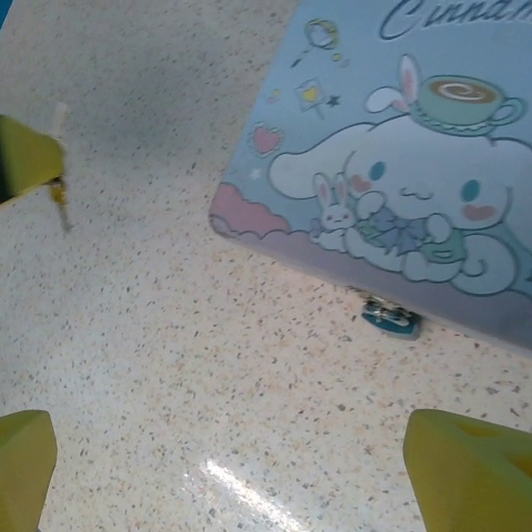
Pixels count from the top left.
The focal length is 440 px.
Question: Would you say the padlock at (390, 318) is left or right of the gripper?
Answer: right

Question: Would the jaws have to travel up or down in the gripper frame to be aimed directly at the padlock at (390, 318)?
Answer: down

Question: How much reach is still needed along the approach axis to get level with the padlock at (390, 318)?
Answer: approximately 3.7 inches

